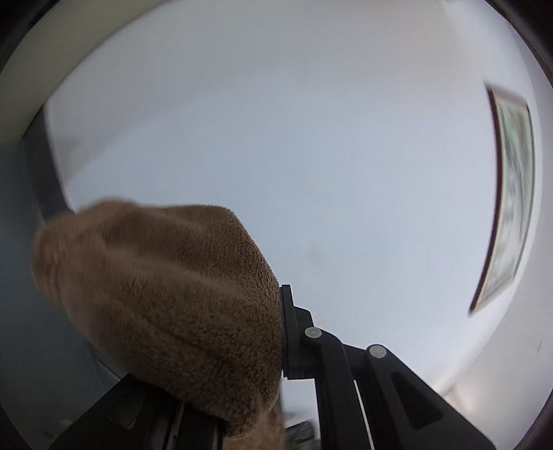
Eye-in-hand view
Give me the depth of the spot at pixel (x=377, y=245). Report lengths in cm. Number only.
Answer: 56.6
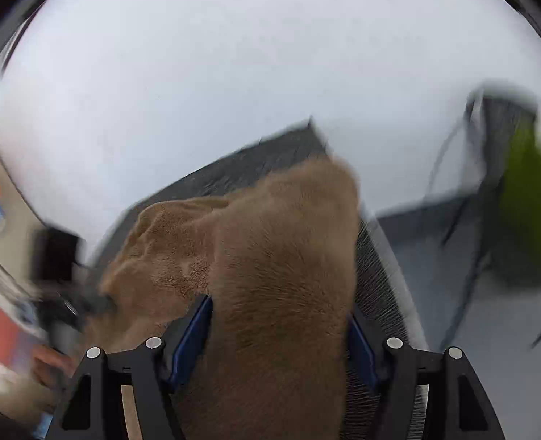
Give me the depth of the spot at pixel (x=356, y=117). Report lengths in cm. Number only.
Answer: 53.2
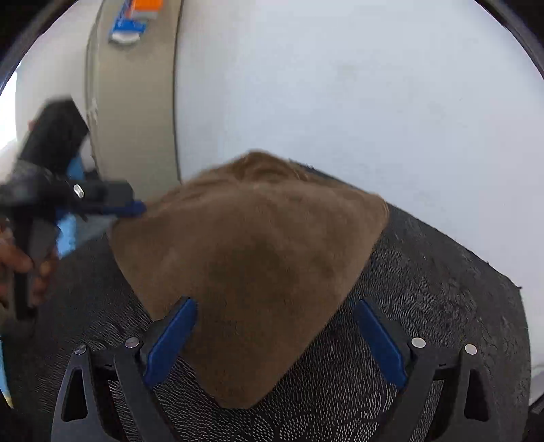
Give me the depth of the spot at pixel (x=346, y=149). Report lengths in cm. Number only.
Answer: 47.1
